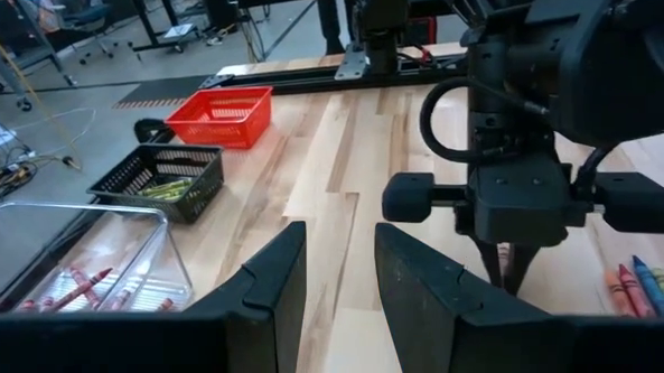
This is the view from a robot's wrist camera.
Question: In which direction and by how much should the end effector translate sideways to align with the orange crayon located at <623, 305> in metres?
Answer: right by 0.228

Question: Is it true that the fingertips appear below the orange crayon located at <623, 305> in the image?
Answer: No.

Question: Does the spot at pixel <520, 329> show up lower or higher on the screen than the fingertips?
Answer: Lower.

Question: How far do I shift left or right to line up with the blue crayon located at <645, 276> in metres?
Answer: right by 0.255

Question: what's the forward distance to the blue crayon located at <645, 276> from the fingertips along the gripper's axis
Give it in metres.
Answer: 0.144

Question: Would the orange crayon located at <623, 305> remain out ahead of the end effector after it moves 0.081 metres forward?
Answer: Yes.

